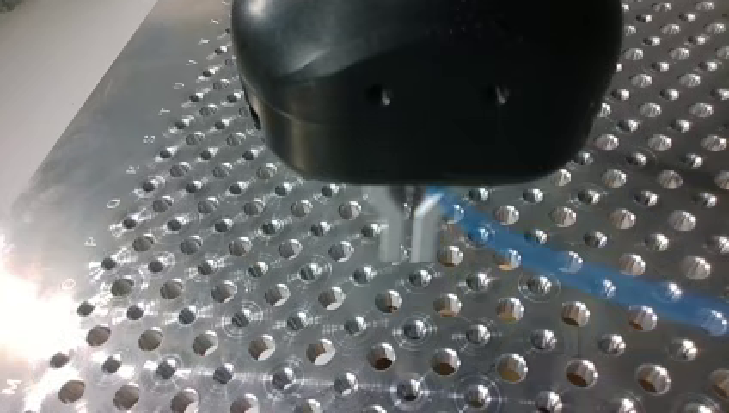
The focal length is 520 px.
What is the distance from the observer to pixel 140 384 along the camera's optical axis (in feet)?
0.561

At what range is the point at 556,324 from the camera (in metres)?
0.167

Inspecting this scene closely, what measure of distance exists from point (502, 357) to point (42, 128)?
0.950 ft

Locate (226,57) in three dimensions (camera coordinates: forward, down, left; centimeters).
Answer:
(28.3, -8.9, 7.8)

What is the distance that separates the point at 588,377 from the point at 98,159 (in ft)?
0.732

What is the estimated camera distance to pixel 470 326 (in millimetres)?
170

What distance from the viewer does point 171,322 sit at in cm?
18.4

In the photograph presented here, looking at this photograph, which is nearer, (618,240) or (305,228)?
(618,240)

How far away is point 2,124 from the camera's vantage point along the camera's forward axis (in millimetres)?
312

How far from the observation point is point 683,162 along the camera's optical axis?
20.2 cm

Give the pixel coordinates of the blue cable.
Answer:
(557, 265)

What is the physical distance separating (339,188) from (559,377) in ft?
0.355

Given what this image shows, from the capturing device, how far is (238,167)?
0.229 meters

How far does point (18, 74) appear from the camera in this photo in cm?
35.4

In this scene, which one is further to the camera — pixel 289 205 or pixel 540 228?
pixel 289 205

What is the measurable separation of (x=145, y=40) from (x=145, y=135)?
86mm

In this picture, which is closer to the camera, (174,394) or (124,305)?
(174,394)

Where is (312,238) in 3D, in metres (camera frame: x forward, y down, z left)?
(0.200, 0.006, 0.022)
